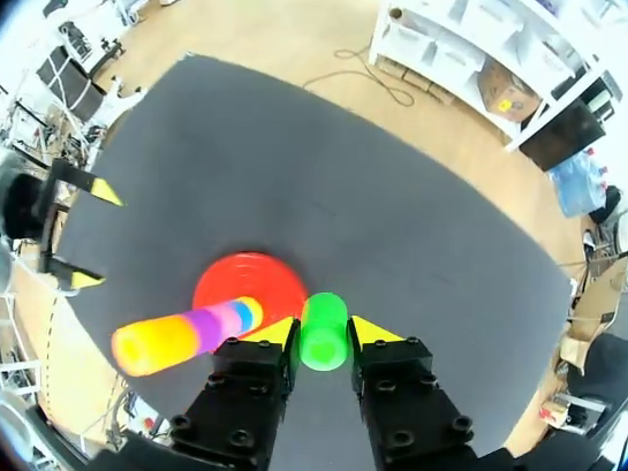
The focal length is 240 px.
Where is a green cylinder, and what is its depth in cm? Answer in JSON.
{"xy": [323, 332], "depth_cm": 10.7}
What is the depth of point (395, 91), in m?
1.302
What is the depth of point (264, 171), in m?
0.368
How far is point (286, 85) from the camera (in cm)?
40.2
